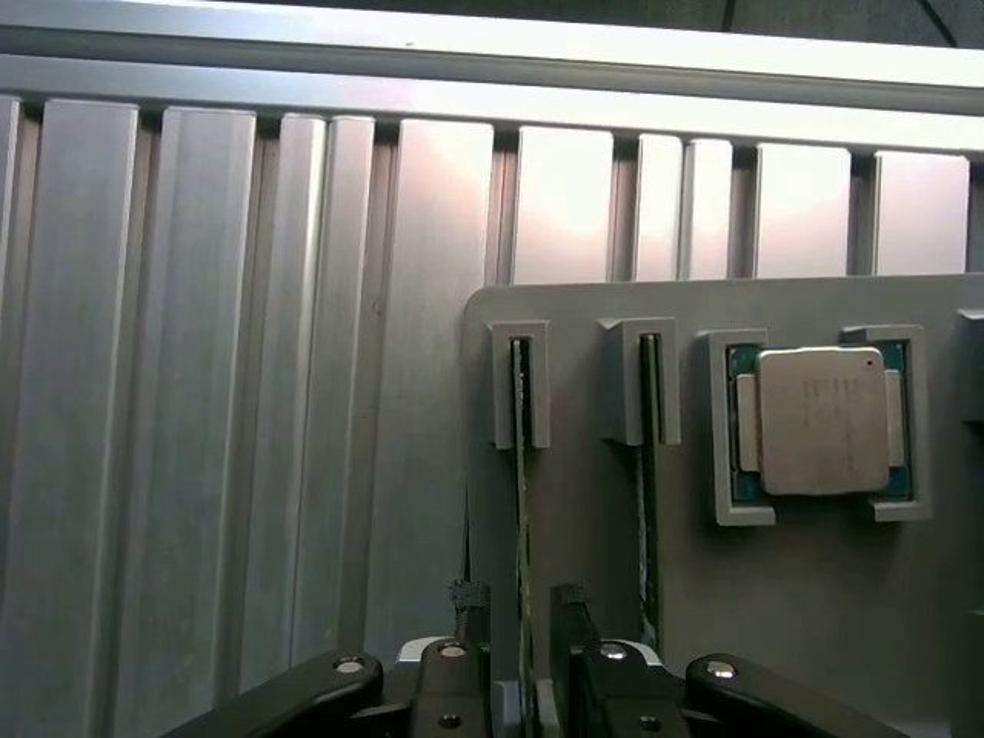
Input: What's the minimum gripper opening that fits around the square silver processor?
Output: Approximately 1.5 in.
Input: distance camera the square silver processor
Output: I'd estimate 6.9 in.
